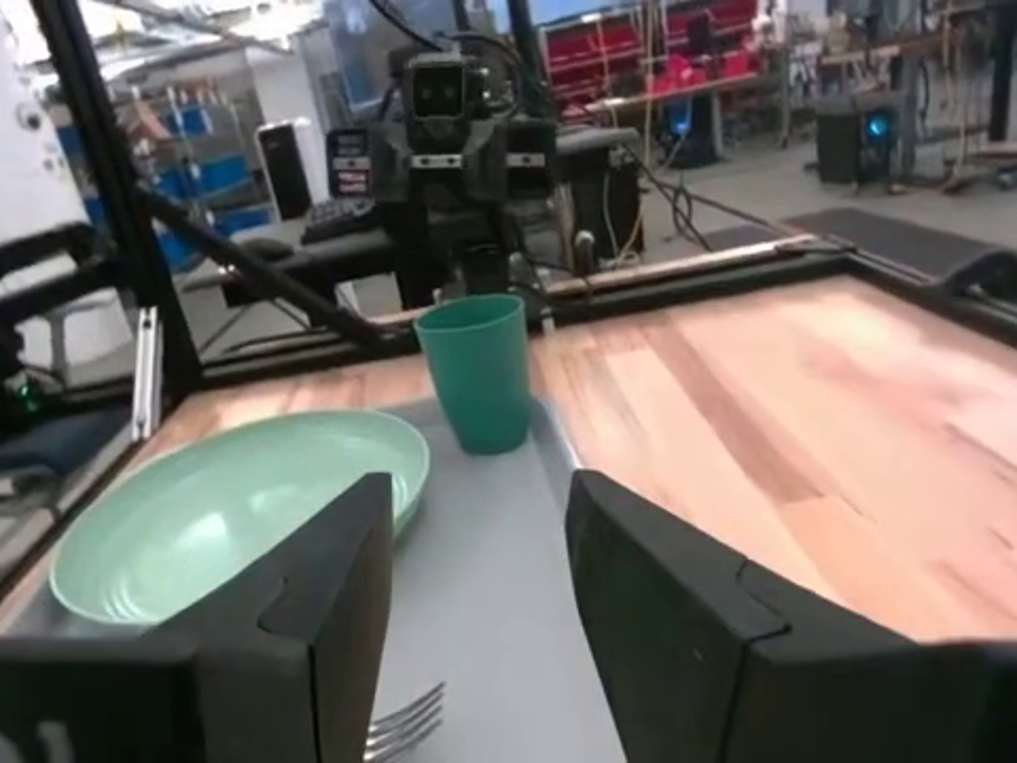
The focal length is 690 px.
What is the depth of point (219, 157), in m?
4.56
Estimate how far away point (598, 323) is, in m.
0.74
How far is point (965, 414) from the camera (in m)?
0.43
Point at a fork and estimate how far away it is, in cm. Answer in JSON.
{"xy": [397, 732], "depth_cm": 29.4}
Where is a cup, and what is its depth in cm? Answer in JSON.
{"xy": [473, 329], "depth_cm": 47.7}
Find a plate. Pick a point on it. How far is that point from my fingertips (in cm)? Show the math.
Where the fingertips would meet: pixel (485, 504), depth: about 10.9 cm
Plate: pixel (219, 499), depth: about 52.7 cm
Forward = object depth - fingertip depth = 52.7 - 10.9 = 41.8 cm
Right of the fingertips: about -16.4 cm
Down from the fingertips: about 6.7 cm
Straight-line distance = sqrt(forward^2 + right^2 + down^2) = sqrt(41.8^2 + (-16.4)^2 + 6.7^2) = 45.4 cm
